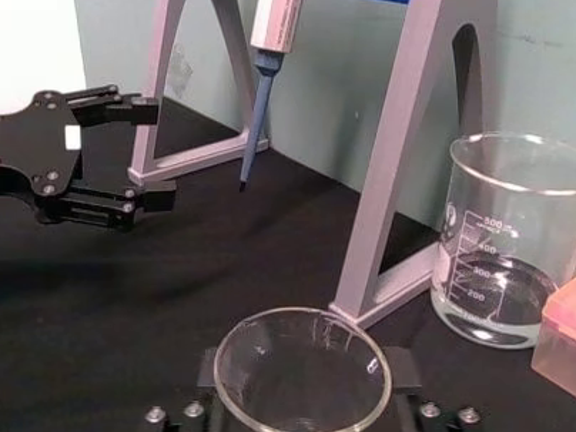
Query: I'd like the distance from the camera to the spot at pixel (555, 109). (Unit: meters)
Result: Approximately 0.388 meters
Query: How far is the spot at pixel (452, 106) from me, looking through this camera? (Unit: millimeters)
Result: Approximately 451 millimeters
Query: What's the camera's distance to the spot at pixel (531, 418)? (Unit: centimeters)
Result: Approximately 32.1 centimeters
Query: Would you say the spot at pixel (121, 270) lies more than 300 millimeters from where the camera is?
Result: Yes
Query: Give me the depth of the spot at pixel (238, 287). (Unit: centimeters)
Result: Approximately 41.7 centimeters
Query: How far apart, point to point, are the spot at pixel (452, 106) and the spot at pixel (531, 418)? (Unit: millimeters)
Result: Approximately 241 millimeters
